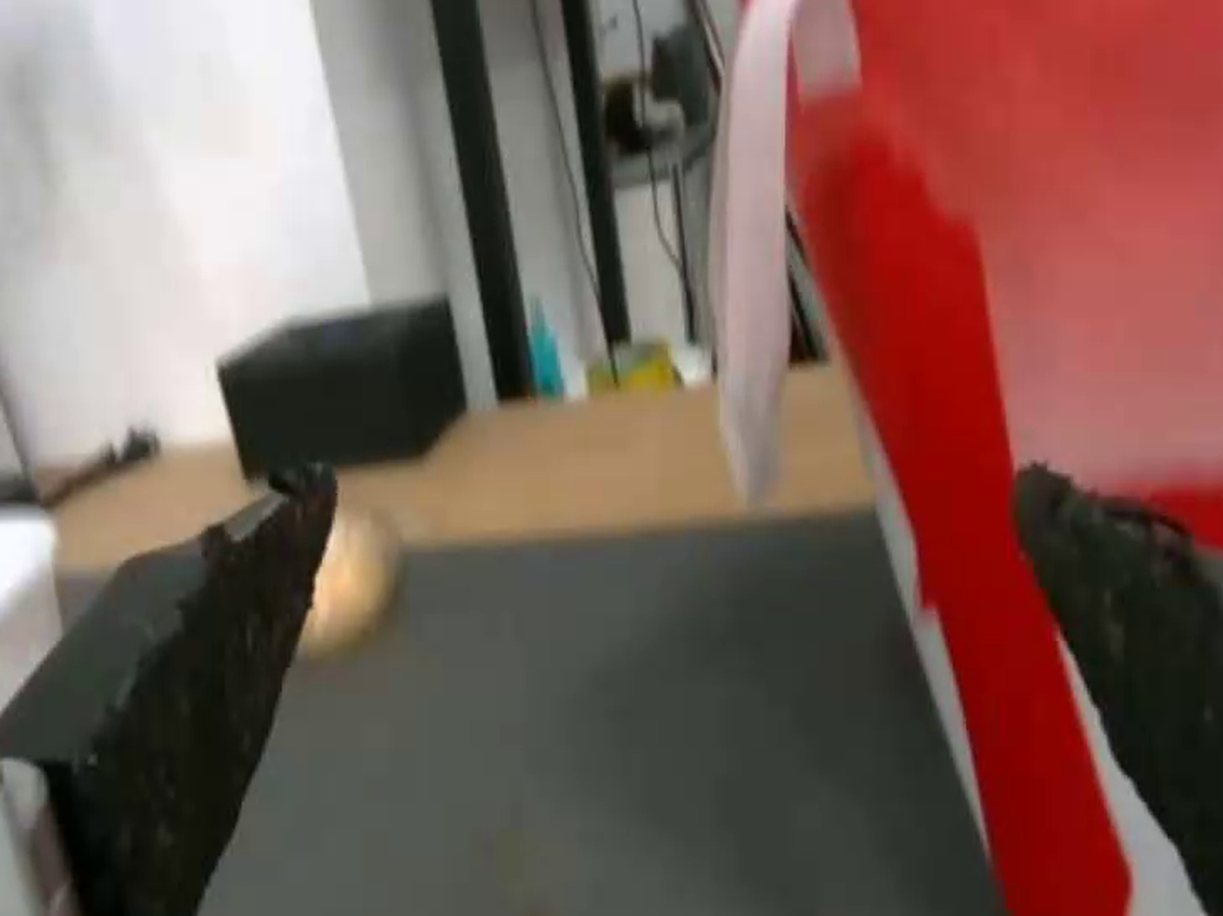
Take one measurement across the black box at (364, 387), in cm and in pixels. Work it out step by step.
Real size ≈ 22.7 cm
Opposite edges: (227, 408), (459, 373)
Apparent size = √((459 - 227)² + (408 - 373)²) = 235 px
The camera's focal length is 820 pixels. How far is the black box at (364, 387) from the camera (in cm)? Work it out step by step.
Depth = focal length · real size / apparent size = 820 · 22.7 / 235 = 79.2 cm
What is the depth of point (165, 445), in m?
1.000
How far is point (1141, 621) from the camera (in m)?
0.097
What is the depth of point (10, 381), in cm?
102.9
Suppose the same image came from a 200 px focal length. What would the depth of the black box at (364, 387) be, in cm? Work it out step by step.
Depth = focal length · real size / apparent size = 200 · 22.7 / 235 = 19.3 cm
